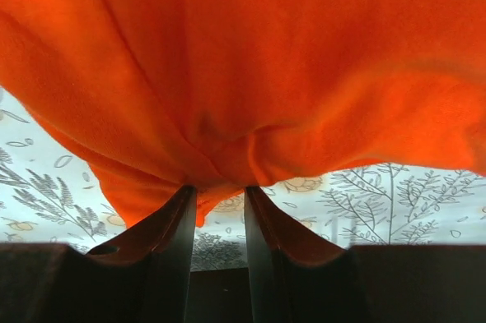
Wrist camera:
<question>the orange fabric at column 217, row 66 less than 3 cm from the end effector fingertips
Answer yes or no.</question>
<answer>no</answer>
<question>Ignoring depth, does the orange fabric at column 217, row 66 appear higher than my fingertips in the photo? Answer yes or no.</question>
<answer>yes</answer>
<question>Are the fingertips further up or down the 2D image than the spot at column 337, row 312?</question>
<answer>up</answer>
